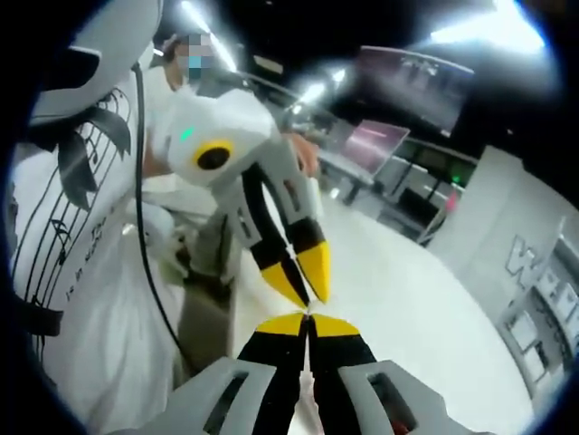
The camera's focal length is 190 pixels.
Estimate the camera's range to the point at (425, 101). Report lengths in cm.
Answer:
46.3
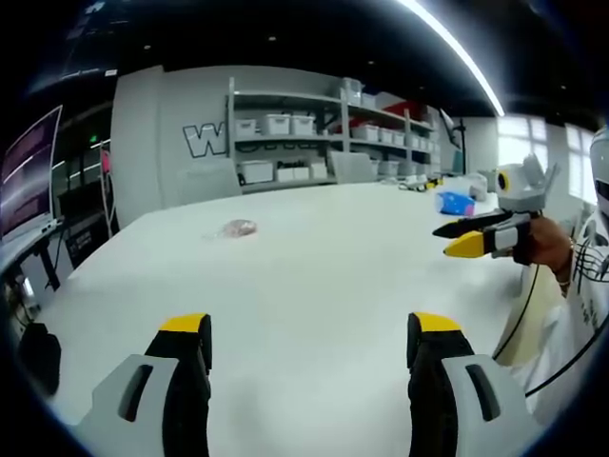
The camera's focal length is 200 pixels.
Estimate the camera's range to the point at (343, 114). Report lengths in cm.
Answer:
241.1
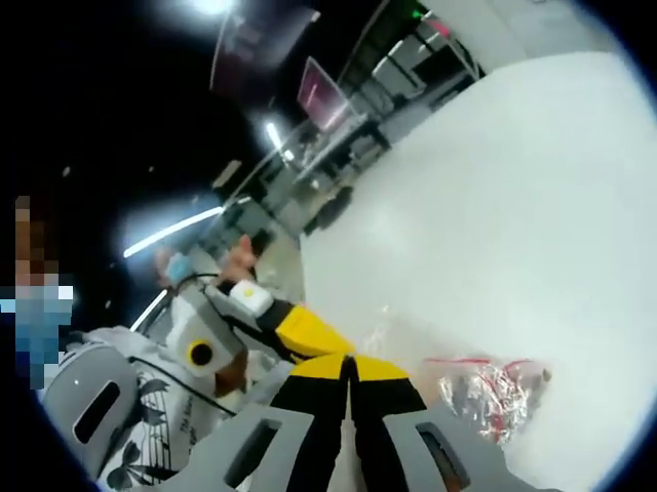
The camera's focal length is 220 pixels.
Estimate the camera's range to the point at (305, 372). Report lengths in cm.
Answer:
8.3
